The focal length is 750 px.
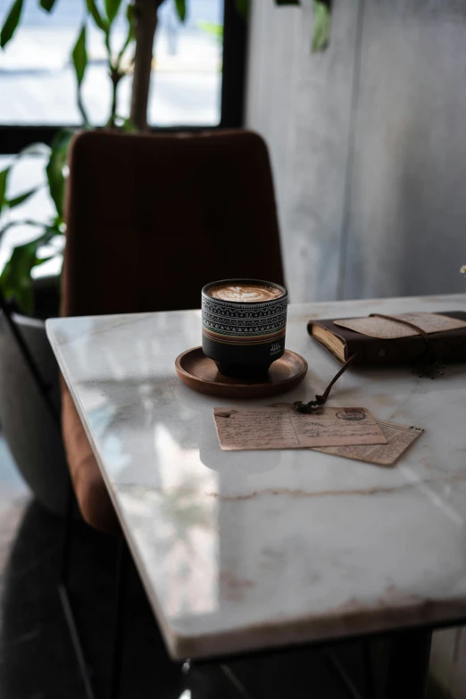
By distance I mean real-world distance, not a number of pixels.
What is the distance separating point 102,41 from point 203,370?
5.69 feet

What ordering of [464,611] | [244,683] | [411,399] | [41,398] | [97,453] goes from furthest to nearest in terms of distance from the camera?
[41,398]
[244,683]
[411,399]
[97,453]
[464,611]

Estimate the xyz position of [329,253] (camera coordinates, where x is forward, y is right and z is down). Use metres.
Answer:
(2.05, 0.27, -0.26)

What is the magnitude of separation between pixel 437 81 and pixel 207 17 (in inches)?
46.3

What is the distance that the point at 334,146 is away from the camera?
1.96m

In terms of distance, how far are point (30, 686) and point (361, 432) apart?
95cm

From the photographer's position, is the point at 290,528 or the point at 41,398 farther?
the point at 41,398

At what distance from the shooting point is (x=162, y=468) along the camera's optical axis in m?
0.68

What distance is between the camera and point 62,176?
1.78 meters

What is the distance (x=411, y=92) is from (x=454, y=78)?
0.15m

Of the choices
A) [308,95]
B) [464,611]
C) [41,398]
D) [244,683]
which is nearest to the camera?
[464,611]

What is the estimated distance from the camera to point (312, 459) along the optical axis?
0.70 meters

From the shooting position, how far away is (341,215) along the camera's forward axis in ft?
6.44

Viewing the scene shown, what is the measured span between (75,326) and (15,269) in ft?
2.50

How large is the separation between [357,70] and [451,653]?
1.32 meters

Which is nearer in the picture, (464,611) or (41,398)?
(464,611)

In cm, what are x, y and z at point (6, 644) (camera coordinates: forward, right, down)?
(147, -45, 58)

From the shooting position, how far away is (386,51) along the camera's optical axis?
170 cm

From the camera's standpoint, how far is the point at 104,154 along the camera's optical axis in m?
1.44

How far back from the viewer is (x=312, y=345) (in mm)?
1030

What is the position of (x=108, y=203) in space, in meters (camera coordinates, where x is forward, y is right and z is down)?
(1.46, -0.24, -0.28)

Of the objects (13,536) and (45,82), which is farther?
(45,82)

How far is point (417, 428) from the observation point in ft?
2.55
